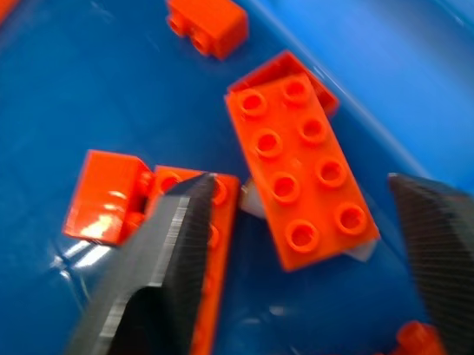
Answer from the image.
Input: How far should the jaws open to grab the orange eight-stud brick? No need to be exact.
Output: 3cm
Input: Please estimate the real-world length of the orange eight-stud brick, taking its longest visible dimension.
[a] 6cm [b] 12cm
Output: a
